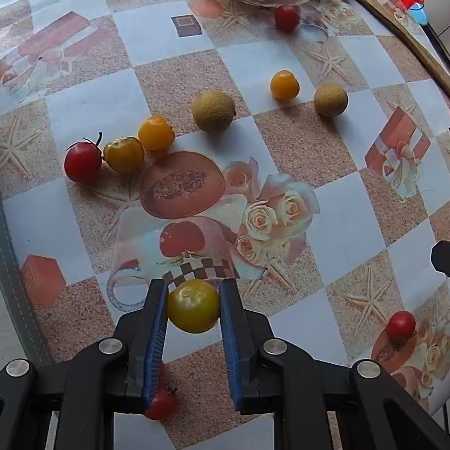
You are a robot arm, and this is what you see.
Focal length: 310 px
Input: Using column numbers that increase to the right, is the column of the yellow tomato at [156, 135] the smaller number compared with the red tomato at [84, 158]?
Output: no
Input: Taking horizontal pixel position as a number rising toward the right, does the red tomato at [84, 158] score higher than the yellow tomato at [156, 135]?
Output: no
